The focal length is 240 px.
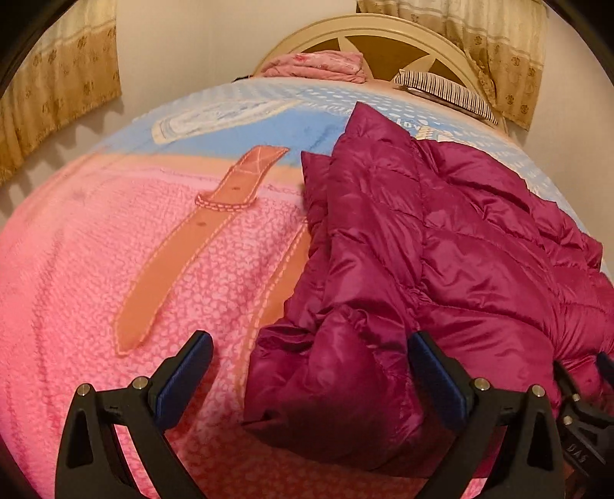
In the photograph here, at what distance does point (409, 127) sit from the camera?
40.5 centimetres

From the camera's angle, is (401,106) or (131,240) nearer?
(131,240)

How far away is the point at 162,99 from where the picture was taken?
119.8 cm

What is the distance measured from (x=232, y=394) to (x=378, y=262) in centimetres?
9.3

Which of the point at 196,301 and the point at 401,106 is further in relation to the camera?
the point at 401,106

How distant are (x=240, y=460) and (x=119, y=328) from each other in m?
0.108

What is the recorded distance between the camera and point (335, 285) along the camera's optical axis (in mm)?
92

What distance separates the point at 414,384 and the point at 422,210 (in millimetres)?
99

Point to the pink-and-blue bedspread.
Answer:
[96,250]

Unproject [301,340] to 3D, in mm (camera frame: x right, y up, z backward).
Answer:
(-3, -31, -92)

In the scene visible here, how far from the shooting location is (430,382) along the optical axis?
74 millimetres

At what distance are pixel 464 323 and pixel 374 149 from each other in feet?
0.443

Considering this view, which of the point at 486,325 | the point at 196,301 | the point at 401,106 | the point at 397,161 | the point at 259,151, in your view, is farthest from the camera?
the point at 401,106

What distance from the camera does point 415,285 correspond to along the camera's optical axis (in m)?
0.109

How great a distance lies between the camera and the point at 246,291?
0.139 metres

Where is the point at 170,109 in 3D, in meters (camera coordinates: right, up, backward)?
(-0.424, 0.470, -0.515)

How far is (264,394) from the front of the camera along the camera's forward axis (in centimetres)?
7.8

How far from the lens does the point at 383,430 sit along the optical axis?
71mm
